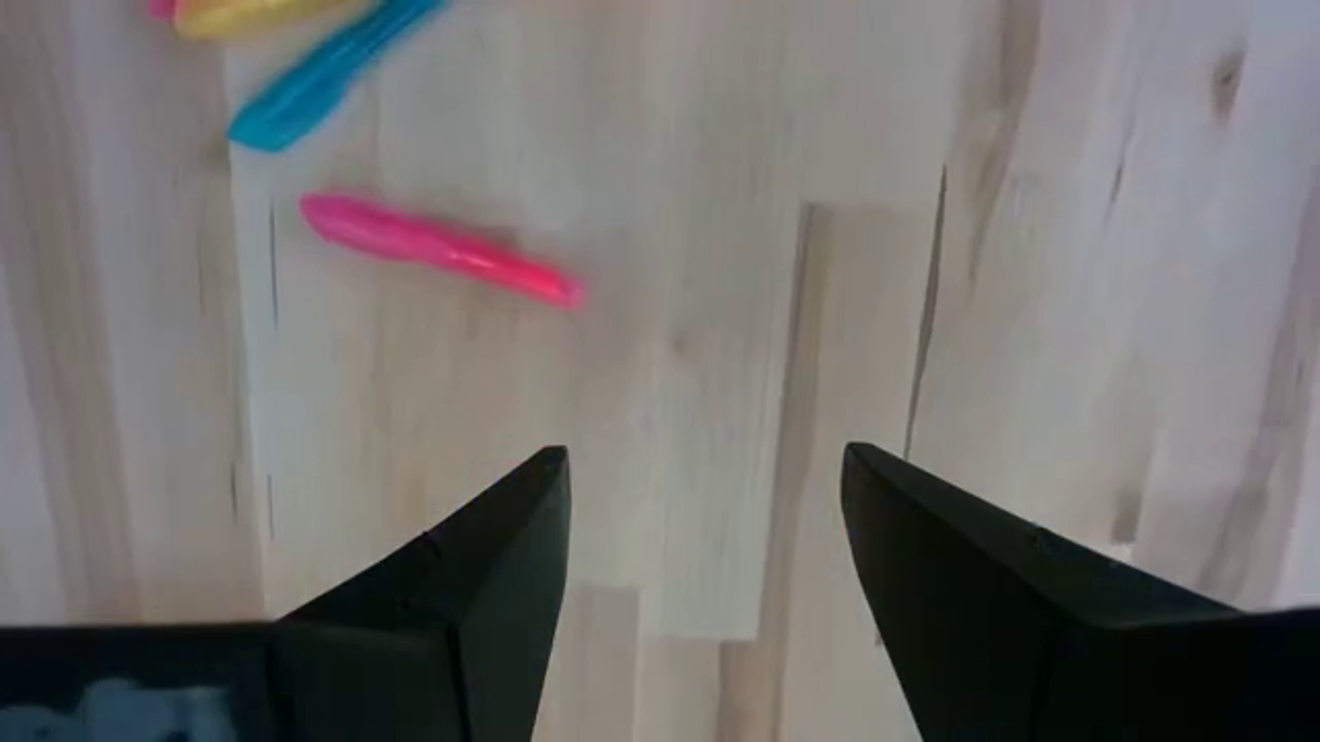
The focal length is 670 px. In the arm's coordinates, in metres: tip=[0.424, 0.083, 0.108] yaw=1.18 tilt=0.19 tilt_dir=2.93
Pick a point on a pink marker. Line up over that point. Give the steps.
Pink marker: at (405, 238)
Going straight down, the gripper lands at: (699, 363)
Error right in the picture ~ -0.091 m
Error up in the picture ~ 0.040 m
Picture right, in the arm's axes = (cos(yaw), sin(yaw)) = (cos(1.18), sin(1.18)) = (0.381, 0.925)
Picture up, in the arm's axes = (-sin(yaw), cos(yaw)) = (-0.925, 0.381)
Move = error right * picture right + error up * picture up = -0.091 * (0.381, 0.925) + 0.040 * (-0.925, 0.381) = (-0.072, -0.069) m
Target = tip + move = (0.424, 0.083) + (-0.072, -0.069) = (0.352, 0.014) m
Length of the move = sqrt((-0.072)**2 + (-0.069)**2) = 0.100 m
Lined up to begin with (within 0.02 m)? 0.100 >= 0.02, so no
